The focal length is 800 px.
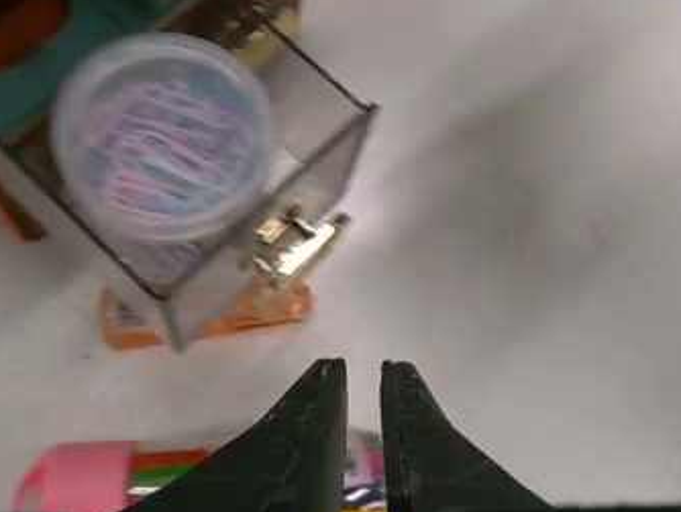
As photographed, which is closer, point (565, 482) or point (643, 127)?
point (565, 482)

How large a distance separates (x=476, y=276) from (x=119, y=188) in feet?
0.607

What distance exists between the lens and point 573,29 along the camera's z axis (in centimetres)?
41.0

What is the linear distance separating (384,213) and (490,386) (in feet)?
0.298

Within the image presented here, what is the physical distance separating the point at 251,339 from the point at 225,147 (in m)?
0.126

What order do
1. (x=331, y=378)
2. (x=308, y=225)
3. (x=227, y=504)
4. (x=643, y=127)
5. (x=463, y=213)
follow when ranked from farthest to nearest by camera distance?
(x=643, y=127), (x=463, y=213), (x=308, y=225), (x=331, y=378), (x=227, y=504)

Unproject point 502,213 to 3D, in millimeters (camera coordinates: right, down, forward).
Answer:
(76, -20, 370)

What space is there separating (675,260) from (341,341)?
0.549ft

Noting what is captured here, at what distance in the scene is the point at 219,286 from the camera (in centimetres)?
23.9

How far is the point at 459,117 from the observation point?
38.5 cm

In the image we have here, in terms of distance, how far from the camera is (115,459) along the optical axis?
280mm

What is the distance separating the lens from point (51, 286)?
33.5cm

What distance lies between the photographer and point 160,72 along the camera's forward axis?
0.758ft

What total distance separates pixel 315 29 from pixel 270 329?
5.92 inches

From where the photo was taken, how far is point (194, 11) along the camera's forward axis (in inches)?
11.89

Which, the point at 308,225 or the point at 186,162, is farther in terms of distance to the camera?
the point at 308,225

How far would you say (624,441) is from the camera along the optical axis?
34.1 cm

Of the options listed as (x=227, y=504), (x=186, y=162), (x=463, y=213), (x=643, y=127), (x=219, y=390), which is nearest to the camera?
(x=227, y=504)

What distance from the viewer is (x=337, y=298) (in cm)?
34.8

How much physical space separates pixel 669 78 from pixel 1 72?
12.39 inches

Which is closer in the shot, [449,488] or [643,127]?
[449,488]

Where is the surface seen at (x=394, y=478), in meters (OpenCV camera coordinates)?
(0.006, 0.025, 0.090)

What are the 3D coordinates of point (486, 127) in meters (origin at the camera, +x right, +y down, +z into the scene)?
(0.071, -0.062, 0.384)
